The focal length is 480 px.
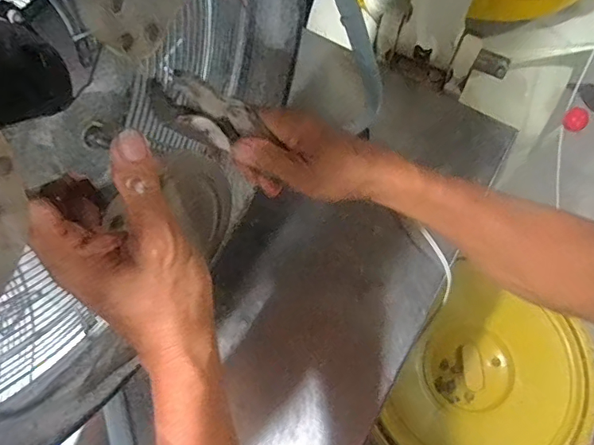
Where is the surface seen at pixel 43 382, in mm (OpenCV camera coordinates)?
(-222, 143, 428)

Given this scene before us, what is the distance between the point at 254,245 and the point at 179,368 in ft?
1.052

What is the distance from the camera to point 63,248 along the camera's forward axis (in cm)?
25.2

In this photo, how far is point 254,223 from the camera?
23.13 inches

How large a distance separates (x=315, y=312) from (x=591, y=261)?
314mm

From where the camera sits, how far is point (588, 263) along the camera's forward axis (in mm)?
353

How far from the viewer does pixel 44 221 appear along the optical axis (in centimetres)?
25.3

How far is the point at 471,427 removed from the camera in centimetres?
79.4

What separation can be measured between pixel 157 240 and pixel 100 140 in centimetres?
6.3

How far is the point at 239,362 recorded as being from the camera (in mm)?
541

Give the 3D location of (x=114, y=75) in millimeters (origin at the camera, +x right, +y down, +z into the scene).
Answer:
(-97, -78, 273)

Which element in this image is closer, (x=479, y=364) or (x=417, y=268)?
(x=417, y=268)

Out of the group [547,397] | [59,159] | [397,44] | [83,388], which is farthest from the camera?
[547,397]

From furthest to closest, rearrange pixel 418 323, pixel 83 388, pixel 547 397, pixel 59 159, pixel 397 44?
pixel 547 397, pixel 397 44, pixel 418 323, pixel 83 388, pixel 59 159

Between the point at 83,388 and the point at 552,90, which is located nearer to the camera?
the point at 83,388

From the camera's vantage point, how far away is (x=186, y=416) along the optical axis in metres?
0.267

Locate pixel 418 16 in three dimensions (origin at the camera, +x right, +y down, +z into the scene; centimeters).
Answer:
(16.2, -26.9, 63.7)

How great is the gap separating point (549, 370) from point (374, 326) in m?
0.467

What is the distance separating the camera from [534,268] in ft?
1.227

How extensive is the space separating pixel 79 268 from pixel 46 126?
0.235 ft

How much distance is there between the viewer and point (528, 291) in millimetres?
386

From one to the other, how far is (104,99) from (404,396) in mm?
713

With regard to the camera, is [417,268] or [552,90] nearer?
[417,268]
